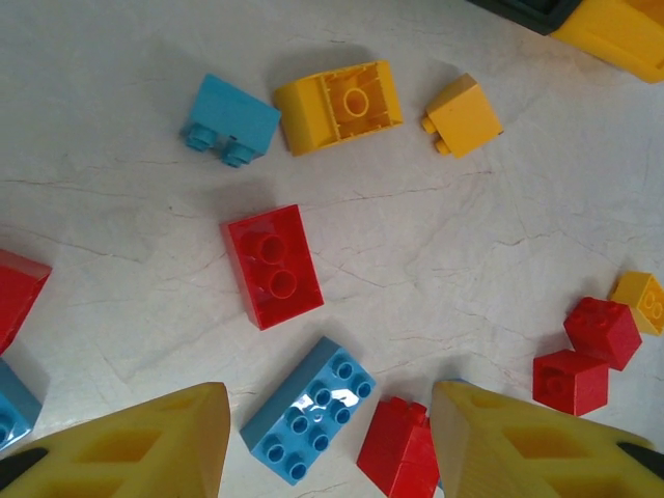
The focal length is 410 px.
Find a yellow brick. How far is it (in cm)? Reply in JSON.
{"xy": [462, 116], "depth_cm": 21.7}
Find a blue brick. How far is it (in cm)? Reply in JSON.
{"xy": [294, 427], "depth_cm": 18.8}
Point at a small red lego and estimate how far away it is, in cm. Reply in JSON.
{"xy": [266, 244], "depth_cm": 17.7}
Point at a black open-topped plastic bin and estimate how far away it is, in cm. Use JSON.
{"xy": [543, 16], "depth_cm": 22.3}
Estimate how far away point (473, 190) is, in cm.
25.5
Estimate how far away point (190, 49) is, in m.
0.175
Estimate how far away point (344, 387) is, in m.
0.201
